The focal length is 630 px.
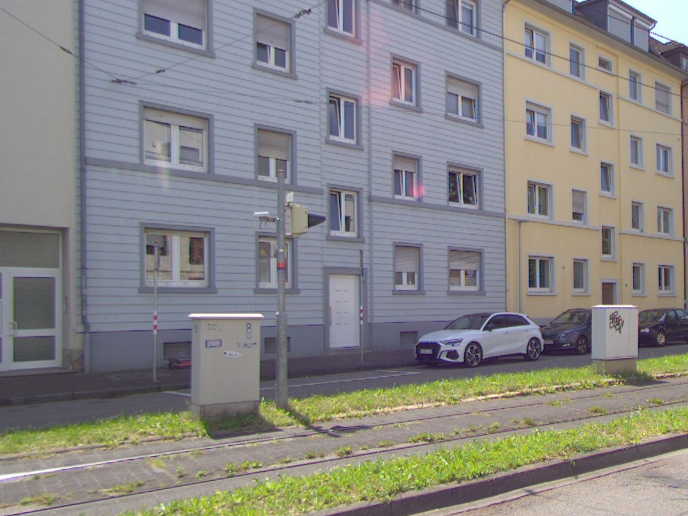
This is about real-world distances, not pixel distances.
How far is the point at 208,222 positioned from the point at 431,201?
7.97m

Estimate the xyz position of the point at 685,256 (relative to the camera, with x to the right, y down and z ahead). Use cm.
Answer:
(1866, -18, 3199)

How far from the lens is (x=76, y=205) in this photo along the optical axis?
51.8ft

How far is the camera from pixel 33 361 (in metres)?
15.8

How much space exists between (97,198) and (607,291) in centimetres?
2198

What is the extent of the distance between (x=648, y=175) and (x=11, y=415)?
29194mm

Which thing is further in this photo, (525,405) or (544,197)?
(544,197)

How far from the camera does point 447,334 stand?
16.1 metres

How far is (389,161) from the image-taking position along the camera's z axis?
21.2 meters

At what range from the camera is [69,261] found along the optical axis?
15.7 meters

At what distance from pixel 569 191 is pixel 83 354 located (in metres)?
20.0

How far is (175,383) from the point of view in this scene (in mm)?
14225

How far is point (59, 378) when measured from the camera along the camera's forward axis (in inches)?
565

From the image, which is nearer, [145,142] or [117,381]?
[117,381]

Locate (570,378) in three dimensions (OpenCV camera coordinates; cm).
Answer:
(433, 222, 1144)

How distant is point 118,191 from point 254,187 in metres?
3.49

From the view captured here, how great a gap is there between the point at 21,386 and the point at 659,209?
29.8 metres

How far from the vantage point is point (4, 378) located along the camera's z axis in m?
14.5

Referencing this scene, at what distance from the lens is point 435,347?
16.0 metres

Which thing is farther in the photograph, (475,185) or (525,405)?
(475,185)

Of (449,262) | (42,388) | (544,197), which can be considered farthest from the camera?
(544,197)

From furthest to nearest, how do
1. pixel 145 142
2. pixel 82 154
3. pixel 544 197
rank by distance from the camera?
1. pixel 544 197
2. pixel 145 142
3. pixel 82 154

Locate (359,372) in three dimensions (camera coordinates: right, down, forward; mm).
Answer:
(422, 2661, 15237)
